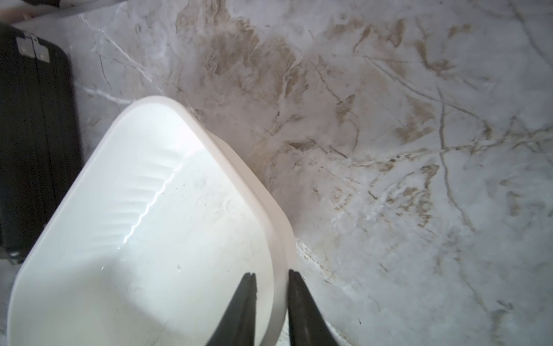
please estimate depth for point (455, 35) 135 millimetres.
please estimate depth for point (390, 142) 149 millimetres.
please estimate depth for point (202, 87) 186 millimetres.
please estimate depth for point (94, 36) 215 millimetres.
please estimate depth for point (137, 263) 188 millimetres.
